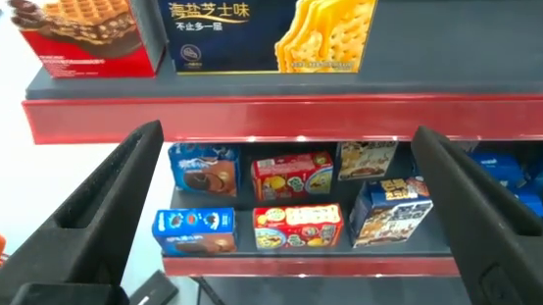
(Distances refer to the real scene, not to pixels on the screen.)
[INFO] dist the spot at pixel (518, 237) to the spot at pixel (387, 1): 349 millimeters.
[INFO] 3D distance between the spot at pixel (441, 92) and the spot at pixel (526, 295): 238 millimeters.
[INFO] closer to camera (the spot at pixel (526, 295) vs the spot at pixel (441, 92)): The spot at pixel (526, 295).
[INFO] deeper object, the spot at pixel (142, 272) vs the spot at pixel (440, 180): The spot at pixel (142, 272).
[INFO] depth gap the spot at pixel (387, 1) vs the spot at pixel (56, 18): 130 millimeters.
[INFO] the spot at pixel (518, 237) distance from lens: 82 millimeters.
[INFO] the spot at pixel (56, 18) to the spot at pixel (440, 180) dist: 275 millimeters.
